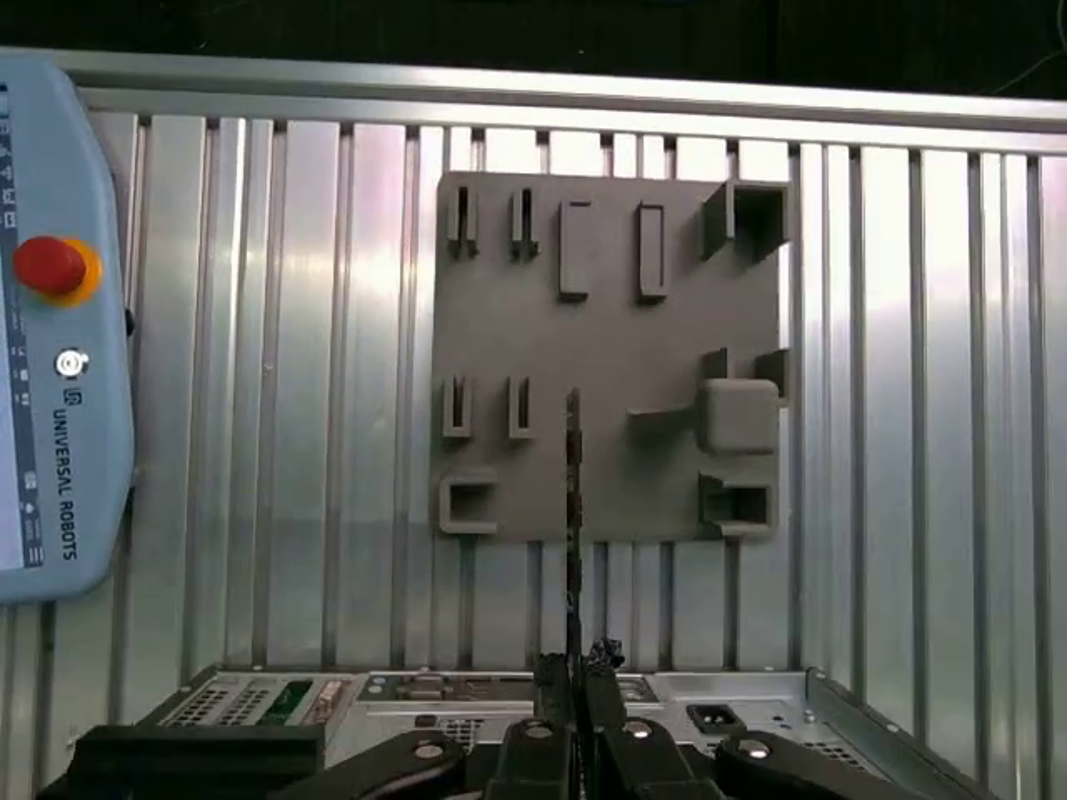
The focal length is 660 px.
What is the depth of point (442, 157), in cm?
39.8
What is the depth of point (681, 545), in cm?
39.6
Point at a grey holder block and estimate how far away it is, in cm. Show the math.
Position in the image: (464, 492)
Edge pixels: (468, 472), (468, 534)
Span in pixels = 534 - 472 = 62 px
Physical span ~ 3.3 cm
Depth = focal length * physical span / span in pixels = 660 * 3.3 / 62 = 35.1 cm
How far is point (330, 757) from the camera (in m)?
0.277
